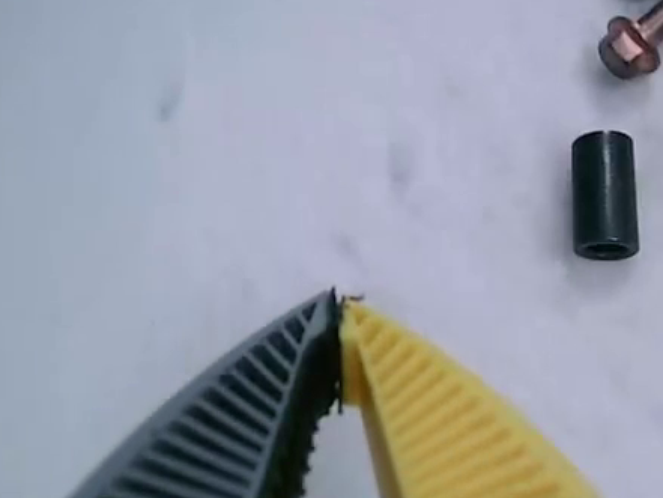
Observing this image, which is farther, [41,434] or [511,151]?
[41,434]

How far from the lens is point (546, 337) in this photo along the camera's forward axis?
19.4 cm

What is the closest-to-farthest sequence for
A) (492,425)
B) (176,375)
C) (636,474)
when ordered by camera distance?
(492,425)
(636,474)
(176,375)

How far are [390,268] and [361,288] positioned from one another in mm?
12

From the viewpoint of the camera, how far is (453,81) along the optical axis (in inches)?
9.31

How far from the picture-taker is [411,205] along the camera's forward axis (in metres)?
0.230

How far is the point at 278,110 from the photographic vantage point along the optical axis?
276 mm

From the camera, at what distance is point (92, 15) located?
36.9 cm

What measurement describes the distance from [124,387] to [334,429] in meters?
0.095

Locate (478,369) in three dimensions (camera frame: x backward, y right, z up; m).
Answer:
(-0.202, 0.044, -0.036)

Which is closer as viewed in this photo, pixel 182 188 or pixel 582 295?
pixel 582 295

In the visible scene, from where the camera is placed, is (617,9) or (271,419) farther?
(617,9)

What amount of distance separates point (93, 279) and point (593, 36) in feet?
0.723

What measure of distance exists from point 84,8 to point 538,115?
0.271 meters

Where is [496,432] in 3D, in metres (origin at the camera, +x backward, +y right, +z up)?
(-0.094, 0.023, -0.025)

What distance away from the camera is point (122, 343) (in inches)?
10.97

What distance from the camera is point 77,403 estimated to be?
28.0cm

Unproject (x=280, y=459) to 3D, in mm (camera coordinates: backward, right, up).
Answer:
(-95, -7, -29)

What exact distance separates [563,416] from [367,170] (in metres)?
0.107

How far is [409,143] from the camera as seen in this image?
23.8 centimetres

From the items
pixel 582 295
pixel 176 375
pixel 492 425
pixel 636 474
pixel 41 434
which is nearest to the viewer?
pixel 492 425

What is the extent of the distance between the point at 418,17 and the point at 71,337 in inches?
7.55

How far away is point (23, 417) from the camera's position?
0.293m
